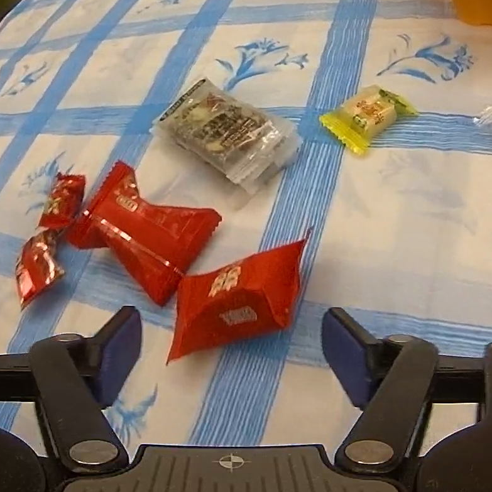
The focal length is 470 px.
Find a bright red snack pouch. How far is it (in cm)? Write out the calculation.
Location: (247, 298)
Edges: (226, 265), (250, 337)
Size in pixels = √((250 - 226)² + (337 - 265)²) = 76 px
Physical size ≈ 3.1 cm
Distance = focal length · physical size / size in pixels = 470 · 3.1 / 76 = 19.2 cm
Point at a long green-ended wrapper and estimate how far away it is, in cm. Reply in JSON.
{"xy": [366, 114], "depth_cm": 23.2}
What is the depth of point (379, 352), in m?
0.09
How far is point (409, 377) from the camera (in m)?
0.07
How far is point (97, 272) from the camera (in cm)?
24.7
